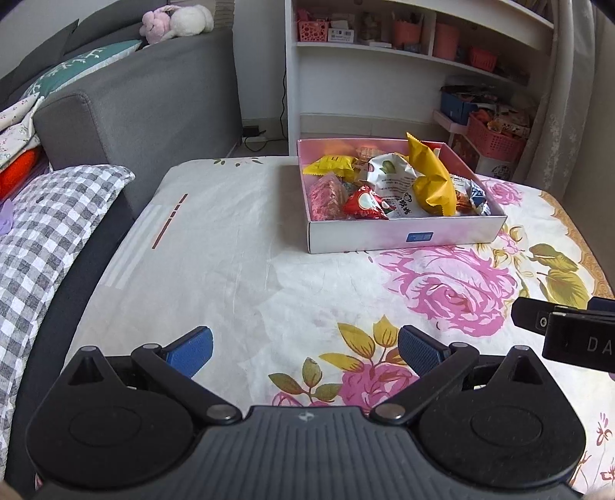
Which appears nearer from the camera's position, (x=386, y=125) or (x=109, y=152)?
(x=109, y=152)

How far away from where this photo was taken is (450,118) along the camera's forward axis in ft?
3.244

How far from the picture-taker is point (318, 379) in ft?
0.732

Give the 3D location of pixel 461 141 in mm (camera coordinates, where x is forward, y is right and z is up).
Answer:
(1003, 659, 505)

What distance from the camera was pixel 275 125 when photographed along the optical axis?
3.725 feet

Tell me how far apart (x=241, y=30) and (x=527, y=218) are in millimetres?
1117

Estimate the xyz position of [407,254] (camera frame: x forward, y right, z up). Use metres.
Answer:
(0.311, 0.116, 0.007)

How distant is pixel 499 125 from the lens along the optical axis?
73.5 centimetres

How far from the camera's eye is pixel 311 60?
3.151 ft

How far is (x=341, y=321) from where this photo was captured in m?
0.259

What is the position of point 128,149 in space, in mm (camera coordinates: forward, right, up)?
(427, -325, 205)

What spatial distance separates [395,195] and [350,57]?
39.07 inches

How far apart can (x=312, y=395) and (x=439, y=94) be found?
4.318 feet

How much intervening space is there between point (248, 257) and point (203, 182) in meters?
0.178

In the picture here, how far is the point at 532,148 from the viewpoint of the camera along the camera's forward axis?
0.672m

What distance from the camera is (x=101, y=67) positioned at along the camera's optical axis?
16.64 inches

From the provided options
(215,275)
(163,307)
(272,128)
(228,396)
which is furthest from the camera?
(272,128)

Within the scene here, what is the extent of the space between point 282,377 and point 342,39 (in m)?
1.067

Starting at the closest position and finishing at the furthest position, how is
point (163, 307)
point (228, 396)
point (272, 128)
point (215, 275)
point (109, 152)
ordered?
point (228, 396)
point (163, 307)
point (215, 275)
point (109, 152)
point (272, 128)

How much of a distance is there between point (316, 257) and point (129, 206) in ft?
1.273

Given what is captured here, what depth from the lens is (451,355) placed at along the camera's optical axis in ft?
0.280

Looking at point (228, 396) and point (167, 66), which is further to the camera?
point (167, 66)

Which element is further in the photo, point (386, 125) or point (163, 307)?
point (386, 125)
